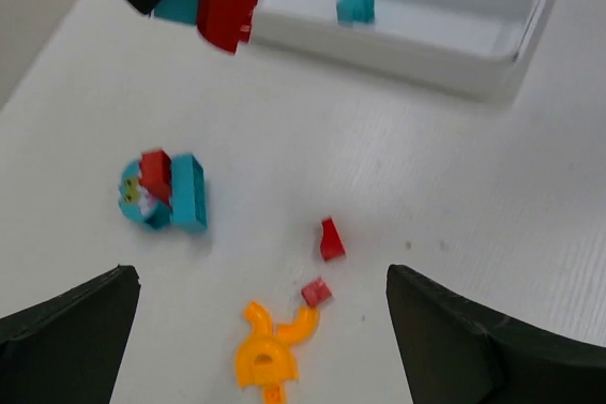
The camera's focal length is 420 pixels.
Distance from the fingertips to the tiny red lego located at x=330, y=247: 202 mm.
